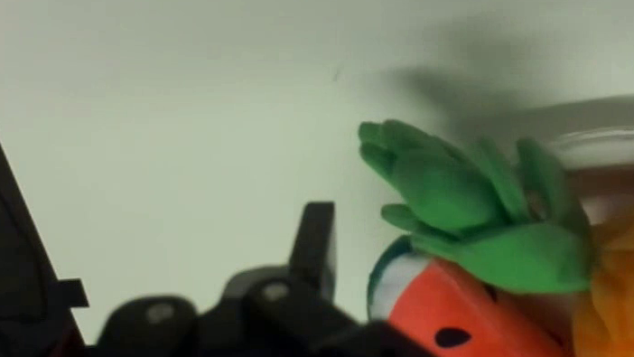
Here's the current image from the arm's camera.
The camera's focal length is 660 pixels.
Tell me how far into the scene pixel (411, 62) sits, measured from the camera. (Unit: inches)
9 in.

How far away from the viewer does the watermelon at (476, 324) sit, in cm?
21 cm.

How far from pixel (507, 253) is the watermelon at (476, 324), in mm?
34 mm.

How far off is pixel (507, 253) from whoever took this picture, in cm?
18 cm.

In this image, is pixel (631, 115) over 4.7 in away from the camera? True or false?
True.

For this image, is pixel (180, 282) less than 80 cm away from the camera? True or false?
True.

